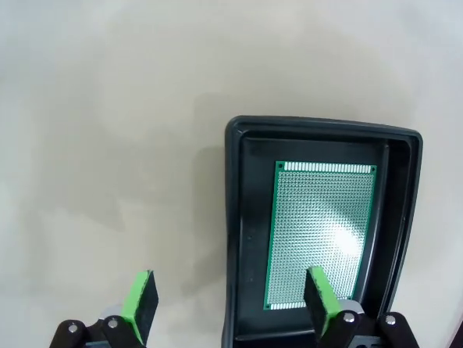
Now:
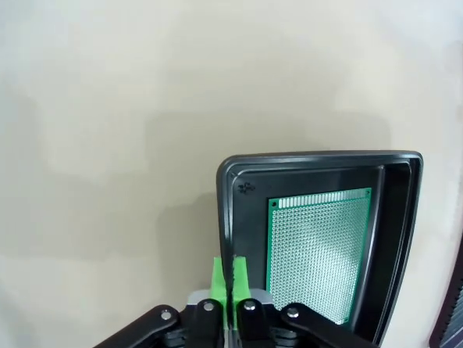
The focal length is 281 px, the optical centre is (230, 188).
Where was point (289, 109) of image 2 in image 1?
[305, 76]
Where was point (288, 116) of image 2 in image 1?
[304, 83]
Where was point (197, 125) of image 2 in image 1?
[216, 82]
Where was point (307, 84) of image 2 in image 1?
[324, 56]
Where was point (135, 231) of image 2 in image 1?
[150, 172]
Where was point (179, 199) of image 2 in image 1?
[194, 147]
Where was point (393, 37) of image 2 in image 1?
[419, 23]
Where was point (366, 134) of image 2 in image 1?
[386, 111]
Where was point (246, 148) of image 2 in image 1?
[260, 107]
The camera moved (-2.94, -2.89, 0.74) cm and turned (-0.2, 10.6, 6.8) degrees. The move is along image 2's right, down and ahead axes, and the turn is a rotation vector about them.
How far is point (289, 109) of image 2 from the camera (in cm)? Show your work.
Match in image 1: (305, 76)
Lens distortion: too large to triangulate
Depth ≈ 17.3 cm
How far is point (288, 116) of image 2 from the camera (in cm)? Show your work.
Match in image 1: (304, 83)
Lens distortion: too large to triangulate
Depth ≈ 17.4 cm
